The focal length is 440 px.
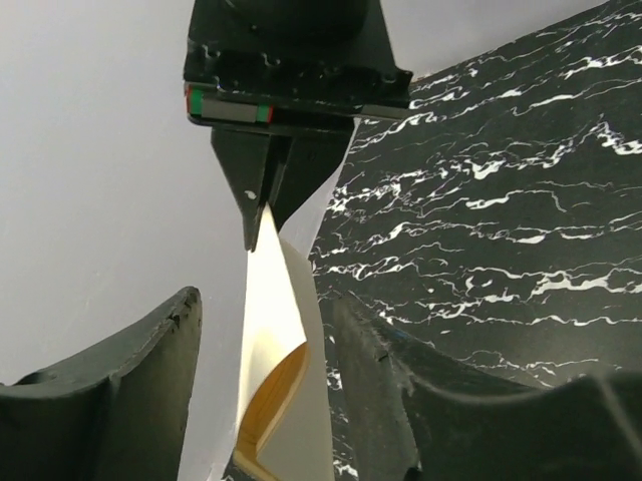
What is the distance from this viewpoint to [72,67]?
54.2 cm

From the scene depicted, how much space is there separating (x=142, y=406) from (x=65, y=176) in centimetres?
55.4

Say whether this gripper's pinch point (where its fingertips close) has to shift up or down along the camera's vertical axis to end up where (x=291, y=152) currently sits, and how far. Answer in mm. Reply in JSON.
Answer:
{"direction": "up", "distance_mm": 53}

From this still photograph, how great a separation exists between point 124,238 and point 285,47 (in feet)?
1.650

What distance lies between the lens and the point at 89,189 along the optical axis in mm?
547

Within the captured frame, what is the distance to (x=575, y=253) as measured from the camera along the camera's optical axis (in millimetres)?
446

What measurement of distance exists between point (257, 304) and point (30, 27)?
1.857ft

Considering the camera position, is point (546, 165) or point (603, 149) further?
point (546, 165)

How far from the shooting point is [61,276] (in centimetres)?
51.8

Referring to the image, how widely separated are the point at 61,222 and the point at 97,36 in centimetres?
26.4

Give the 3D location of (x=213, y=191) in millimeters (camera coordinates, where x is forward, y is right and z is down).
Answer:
(662, -168, -76)

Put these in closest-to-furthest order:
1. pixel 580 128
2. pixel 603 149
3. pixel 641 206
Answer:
pixel 641 206 → pixel 603 149 → pixel 580 128

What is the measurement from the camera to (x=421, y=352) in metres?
0.095

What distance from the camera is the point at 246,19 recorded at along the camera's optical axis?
0.147 m

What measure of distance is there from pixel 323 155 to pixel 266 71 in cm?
4.2

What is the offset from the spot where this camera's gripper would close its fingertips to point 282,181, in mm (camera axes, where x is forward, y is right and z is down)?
(30, 3, -43)

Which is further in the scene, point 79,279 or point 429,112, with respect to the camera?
point 429,112

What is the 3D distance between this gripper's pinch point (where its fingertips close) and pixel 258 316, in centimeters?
2.3

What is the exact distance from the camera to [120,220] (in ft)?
1.870

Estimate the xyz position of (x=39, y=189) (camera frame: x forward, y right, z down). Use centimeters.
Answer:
(50.9, -35.4, -6.4)

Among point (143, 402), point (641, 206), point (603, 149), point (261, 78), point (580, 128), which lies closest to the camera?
point (143, 402)

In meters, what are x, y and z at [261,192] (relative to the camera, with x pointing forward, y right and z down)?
(0.182, -0.025, -0.020)

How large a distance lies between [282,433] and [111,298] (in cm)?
48.6

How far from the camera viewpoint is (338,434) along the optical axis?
51.6 centimetres

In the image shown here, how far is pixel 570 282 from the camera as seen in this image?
1.426ft

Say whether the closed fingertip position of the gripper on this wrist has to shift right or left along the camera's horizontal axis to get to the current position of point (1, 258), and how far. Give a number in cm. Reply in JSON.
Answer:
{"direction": "left", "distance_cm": 36.4}

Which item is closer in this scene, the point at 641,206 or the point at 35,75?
the point at 641,206
